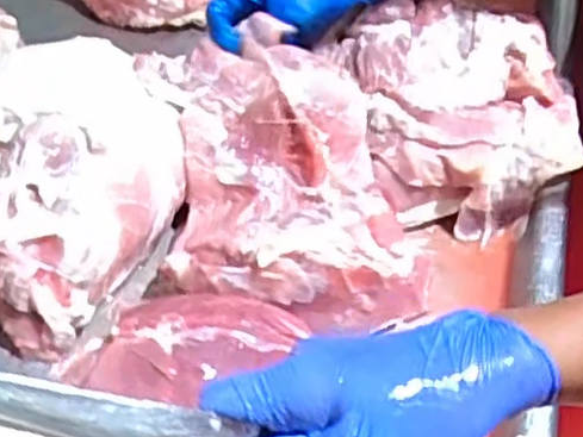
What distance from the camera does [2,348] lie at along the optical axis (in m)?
0.680

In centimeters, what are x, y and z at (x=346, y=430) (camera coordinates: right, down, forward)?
(2.2, 8.6, 34.6)

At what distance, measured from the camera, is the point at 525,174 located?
2.479 feet

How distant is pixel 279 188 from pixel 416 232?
139mm

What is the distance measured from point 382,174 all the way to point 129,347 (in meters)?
0.277

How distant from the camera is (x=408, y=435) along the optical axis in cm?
34.7

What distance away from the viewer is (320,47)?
2.635 feet

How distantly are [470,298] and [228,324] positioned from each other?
0.829ft

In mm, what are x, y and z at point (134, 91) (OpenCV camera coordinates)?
(-136, -110, 744)

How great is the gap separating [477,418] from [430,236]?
44.2 cm

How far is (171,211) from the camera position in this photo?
723 millimetres

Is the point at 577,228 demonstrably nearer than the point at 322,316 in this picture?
No

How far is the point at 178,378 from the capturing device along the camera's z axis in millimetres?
579

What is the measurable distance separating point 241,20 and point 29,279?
290 millimetres

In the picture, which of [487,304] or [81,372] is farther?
[487,304]

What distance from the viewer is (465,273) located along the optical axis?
0.765 m

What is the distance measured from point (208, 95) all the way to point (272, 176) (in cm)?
9.2

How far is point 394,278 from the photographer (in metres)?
0.678

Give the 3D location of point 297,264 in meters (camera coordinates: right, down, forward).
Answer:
(0.005, 0.035, 0.646)

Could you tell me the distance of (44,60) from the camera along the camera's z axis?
0.752m

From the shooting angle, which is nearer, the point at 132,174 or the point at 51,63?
the point at 132,174

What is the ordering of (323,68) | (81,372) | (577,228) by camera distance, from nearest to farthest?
(81,372) < (323,68) < (577,228)

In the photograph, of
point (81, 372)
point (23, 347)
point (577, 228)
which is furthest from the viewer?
point (577, 228)
